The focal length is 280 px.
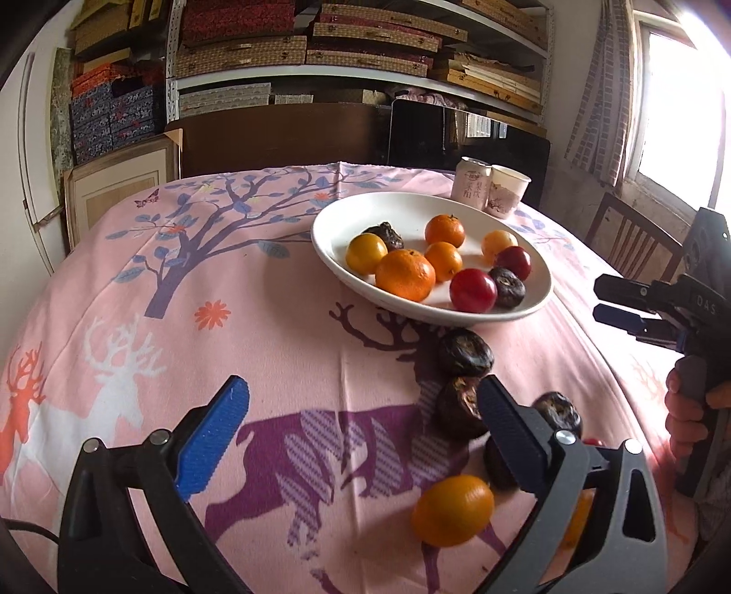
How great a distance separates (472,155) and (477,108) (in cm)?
33.3

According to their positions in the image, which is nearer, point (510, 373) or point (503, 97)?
point (510, 373)

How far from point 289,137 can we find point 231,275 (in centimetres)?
98.1

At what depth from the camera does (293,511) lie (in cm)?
11.0

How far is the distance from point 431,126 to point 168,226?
109.0 centimetres

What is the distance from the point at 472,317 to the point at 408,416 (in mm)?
77

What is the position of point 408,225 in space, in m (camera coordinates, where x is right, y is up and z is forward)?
(0.060, 0.096, 0.348)

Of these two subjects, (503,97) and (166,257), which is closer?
(166,257)

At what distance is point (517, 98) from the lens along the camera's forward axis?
1015mm

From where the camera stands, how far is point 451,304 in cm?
23.4

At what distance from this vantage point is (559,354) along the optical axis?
0.679 feet

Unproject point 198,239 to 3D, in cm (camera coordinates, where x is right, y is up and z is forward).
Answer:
(-20.1, 7.5, 29.8)

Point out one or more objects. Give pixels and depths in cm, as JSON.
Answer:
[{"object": "orange fruit", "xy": [452, 511], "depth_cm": 9.1}]

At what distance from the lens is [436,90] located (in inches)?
41.39

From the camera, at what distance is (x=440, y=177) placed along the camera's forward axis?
0.585 m

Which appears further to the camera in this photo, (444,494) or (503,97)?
(503,97)

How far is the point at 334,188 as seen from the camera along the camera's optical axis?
17.61 inches

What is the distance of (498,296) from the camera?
0.221 metres
